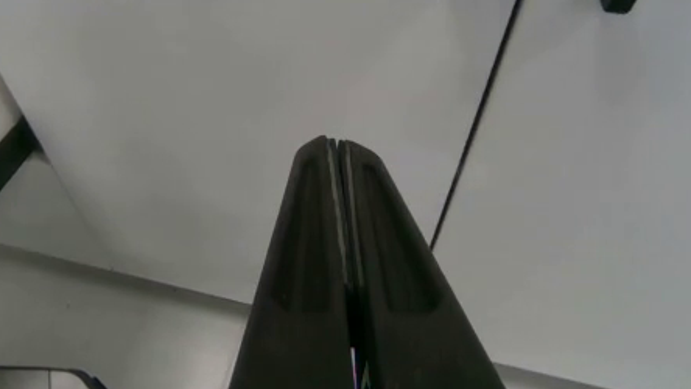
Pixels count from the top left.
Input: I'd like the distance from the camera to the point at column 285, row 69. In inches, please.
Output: The point at column 285, row 69 sits about 14.5 inches away.
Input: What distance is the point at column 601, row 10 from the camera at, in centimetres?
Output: Estimated at 28.5 centimetres.
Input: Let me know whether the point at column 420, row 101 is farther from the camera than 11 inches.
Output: Yes
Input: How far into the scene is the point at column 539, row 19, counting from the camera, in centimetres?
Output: 29.6 centimetres from the camera.
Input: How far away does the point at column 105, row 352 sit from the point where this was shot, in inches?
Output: 28.6 inches from the camera.
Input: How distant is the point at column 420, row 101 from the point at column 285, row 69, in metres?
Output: Just about 0.101 metres.
